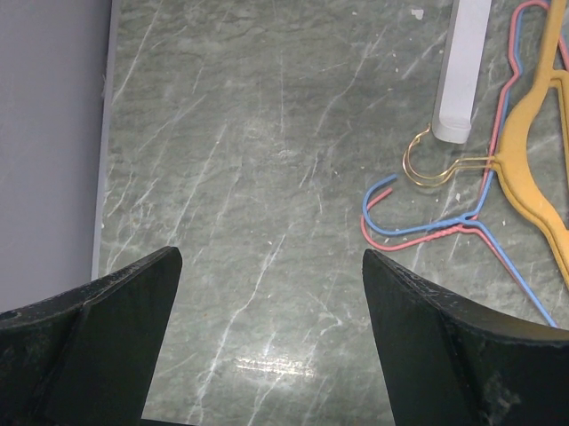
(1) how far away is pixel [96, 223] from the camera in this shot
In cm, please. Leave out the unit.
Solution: 37.8
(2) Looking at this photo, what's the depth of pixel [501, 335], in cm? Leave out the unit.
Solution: 6.1
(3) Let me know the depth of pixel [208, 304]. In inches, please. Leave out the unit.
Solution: 14.1
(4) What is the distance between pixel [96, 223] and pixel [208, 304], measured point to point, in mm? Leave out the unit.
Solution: 154
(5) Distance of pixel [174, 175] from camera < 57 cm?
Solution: Yes
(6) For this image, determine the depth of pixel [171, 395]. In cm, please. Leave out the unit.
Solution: 35.8
